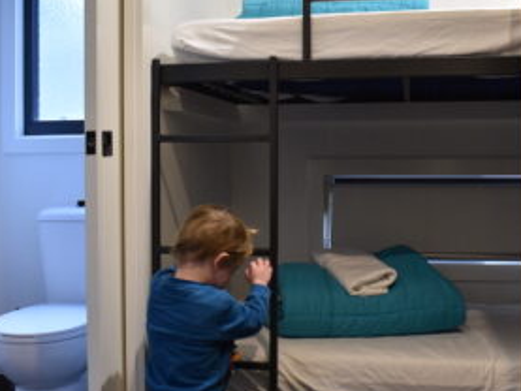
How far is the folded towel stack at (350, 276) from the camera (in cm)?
218.8
